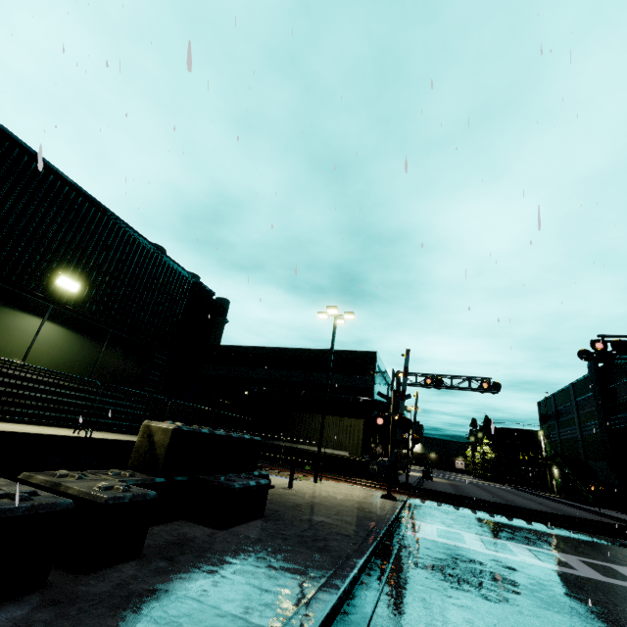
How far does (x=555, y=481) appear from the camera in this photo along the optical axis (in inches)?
1986

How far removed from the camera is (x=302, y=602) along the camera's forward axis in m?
4.05

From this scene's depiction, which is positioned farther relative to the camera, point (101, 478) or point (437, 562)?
point (437, 562)

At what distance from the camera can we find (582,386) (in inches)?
1624

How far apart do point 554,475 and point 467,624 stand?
62.7 m

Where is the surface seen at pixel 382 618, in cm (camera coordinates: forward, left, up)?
(451, -99, -439)

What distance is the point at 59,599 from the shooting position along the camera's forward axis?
332 centimetres

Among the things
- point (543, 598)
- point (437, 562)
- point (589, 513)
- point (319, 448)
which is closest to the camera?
point (543, 598)

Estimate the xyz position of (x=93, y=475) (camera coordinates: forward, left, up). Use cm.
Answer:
(545, 382, -282)

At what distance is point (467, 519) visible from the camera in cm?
1443

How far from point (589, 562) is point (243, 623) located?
40.1 feet

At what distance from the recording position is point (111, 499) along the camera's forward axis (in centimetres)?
425

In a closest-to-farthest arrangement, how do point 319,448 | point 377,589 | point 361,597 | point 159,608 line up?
point 159,608 → point 361,597 → point 377,589 → point 319,448

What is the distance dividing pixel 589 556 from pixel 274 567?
40.2 feet

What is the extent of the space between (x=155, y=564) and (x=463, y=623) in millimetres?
4662

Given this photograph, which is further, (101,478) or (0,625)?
(101,478)

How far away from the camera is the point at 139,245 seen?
349 inches

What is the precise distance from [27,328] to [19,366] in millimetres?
785

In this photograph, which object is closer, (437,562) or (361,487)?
(437,562)

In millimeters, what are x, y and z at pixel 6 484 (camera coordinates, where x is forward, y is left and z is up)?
(4059, 3976, -2213)

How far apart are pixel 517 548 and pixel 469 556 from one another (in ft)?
11.1

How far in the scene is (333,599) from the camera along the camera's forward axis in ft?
13.8

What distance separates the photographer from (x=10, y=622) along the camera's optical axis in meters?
2.86
